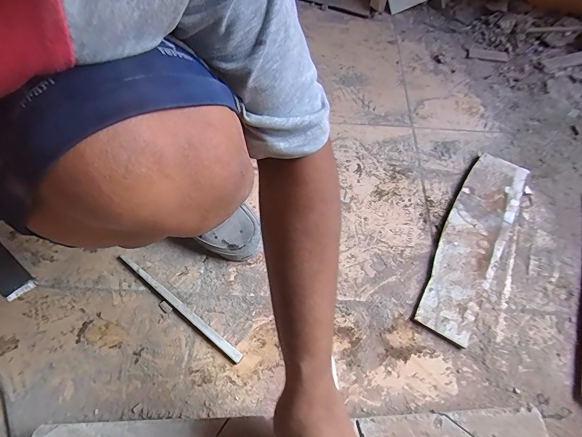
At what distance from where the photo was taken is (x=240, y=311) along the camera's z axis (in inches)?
21.28

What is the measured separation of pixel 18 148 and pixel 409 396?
1.732ft

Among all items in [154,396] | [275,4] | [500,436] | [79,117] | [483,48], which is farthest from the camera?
[483,48]

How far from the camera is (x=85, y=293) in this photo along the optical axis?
1.783 ft

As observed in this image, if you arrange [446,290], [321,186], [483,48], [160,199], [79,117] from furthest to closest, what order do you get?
1. [483,48]
2. [446,290]
3. [321,186]
4. [160,199]
5. [79,117]

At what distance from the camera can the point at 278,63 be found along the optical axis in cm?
23.4

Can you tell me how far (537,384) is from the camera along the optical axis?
49.4 cm

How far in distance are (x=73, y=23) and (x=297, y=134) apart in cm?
17.7

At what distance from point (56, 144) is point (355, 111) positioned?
0.70 meters

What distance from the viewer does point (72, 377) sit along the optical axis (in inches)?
19.03

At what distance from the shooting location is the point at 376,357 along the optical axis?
20.11 inches

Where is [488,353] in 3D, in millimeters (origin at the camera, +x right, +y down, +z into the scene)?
(300, 206, 516)

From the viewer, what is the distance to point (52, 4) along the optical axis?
129 millimetres

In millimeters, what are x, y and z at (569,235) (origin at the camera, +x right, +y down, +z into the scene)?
(504, 30, 614)

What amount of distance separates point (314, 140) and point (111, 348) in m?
0.44

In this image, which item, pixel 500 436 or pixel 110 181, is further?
pixel 500 436

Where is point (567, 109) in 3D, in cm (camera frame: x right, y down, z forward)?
(63.3, -25.0, 77.6)

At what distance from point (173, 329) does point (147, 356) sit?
0.05 metres

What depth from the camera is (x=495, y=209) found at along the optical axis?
0.63 metres

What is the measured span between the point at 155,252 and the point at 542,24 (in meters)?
1.12

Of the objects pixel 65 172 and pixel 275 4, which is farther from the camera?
pixel 275 4

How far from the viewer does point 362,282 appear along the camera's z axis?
0.57 m

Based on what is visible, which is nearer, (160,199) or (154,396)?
(160,199)
